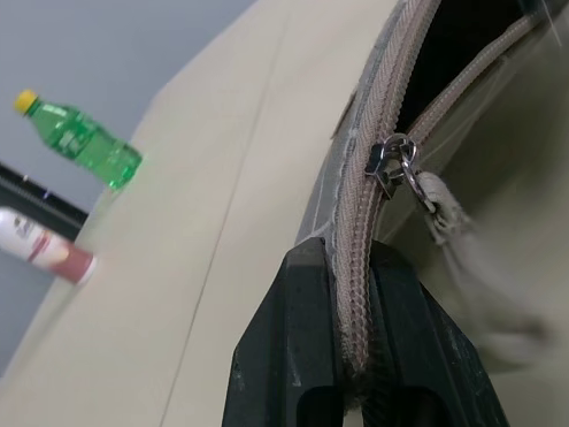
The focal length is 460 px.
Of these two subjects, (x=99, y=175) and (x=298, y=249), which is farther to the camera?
(x=99, y=175)

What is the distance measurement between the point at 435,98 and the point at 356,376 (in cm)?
6.5

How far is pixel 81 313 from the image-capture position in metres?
0.454

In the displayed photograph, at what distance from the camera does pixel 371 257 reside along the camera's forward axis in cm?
7.7

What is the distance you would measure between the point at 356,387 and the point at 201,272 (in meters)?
0.248

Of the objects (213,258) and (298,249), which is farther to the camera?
(213,258)

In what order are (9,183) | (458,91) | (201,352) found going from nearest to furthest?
1. (458,91)
2. (201,352)
3. (9,183)

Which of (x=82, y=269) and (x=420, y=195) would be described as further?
(x=82, y=269)

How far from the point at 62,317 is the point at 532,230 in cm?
48.9

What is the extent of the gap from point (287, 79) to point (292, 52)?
4.8 centimetres

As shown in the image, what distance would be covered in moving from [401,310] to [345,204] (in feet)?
0.068

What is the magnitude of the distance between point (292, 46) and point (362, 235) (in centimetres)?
39.6

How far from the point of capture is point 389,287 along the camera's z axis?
2.76 inches

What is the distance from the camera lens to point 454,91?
99mm

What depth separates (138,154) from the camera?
2.073ft

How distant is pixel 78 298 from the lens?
19.27 inches

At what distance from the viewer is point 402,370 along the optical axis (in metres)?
0.060

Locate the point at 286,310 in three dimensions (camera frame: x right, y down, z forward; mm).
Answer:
(0, 14, 67)

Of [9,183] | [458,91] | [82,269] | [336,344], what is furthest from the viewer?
[9,183]

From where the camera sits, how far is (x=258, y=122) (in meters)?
0.389

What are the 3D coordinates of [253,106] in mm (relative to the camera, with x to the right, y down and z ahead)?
(-28, -98, 421)

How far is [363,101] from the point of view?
3.42 inches

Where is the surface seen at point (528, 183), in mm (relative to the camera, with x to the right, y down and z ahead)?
(80, -10, 148)
